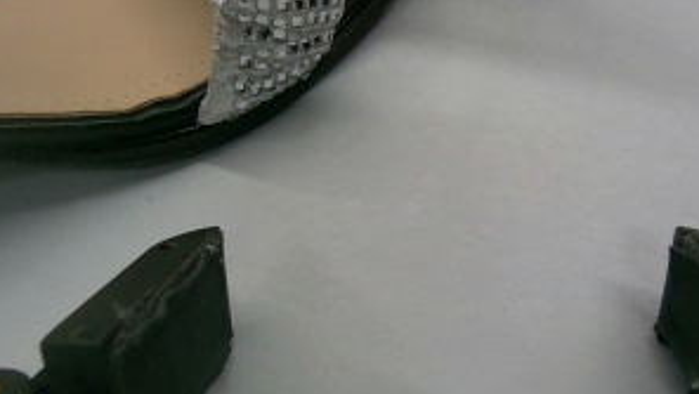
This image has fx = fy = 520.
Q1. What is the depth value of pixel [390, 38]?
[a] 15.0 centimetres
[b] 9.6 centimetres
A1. a

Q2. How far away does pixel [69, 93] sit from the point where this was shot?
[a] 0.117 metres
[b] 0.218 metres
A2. a

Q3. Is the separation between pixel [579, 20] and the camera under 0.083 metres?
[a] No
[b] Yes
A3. a

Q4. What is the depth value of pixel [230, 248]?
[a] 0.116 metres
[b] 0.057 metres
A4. a

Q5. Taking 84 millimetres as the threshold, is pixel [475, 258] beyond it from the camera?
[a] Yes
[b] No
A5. a

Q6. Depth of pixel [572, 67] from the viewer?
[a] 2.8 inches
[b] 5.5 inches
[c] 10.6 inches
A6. b

